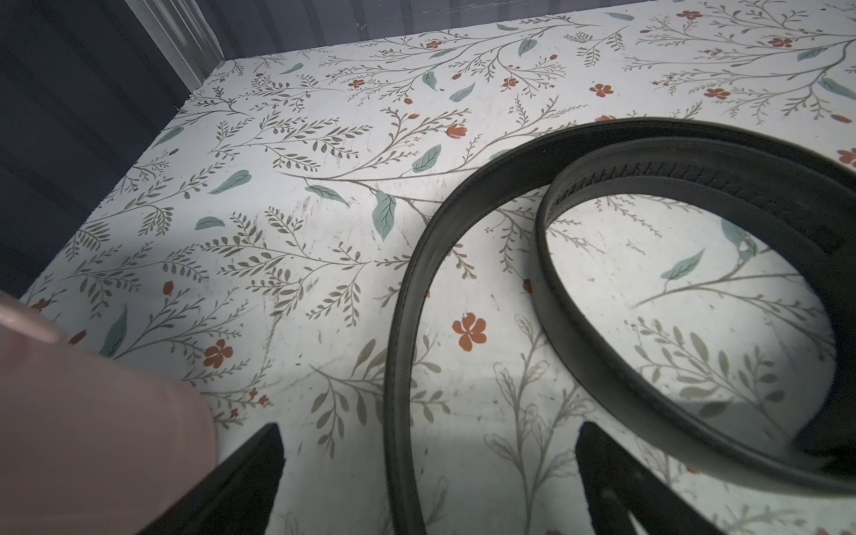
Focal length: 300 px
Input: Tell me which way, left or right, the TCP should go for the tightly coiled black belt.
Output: Going by the photo, right.
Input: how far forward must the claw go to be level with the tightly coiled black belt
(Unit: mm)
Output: 83 millimeters along the approach axis.
